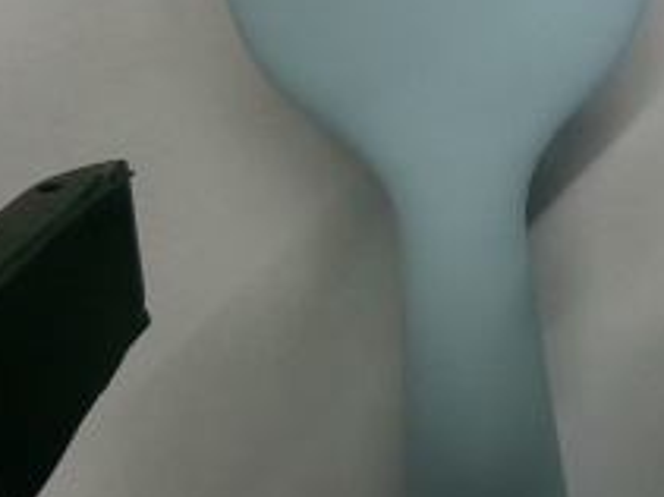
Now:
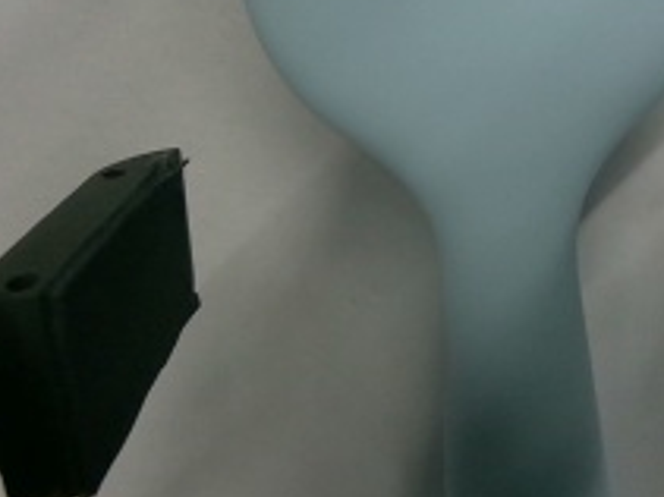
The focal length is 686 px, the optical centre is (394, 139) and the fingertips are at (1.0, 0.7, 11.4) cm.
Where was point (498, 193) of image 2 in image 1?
[454, 172]
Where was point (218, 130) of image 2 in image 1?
[205, 141]
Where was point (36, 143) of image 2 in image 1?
[29, 156]
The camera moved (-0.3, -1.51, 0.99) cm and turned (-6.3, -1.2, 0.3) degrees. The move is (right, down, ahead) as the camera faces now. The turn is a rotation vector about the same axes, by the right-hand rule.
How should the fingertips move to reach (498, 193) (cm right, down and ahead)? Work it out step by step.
Match in image 1: (454, 172)
Lens distortion: small
Corrected for the turn = (454, 172) rotated by (6.3, 1.2, -0.3) degrees = (469, 96)
Parallax in y = 96 - 193 = -97 px
Pixels from centre = 96 - 139 = -43 px
Depth = (focal length * move down - pixels from centre * move ahead) / parallax = (686 * (-1.51) - (-43) * 0.99) / (-97) = (-1035.86 - (-42.57)) / (-97) = -993.29 / (-97) = 10.2 cm
Right of the camera = (x - centre x) * depth / focal length = (498 - 394) * 10.2 / 686 = 1.5 cm
Down from the camera = (y - centre y) * depth / focal length = (193 - 139) * 10.2 / 686 = 0.8 cm
Offset = (right, down, depth) - fingertips = (1.5, 0.8, 10.2) - (1.0, 0.7, 11.4) = (0.5, 0.1, -1.2) cm
Between the fingers? yes
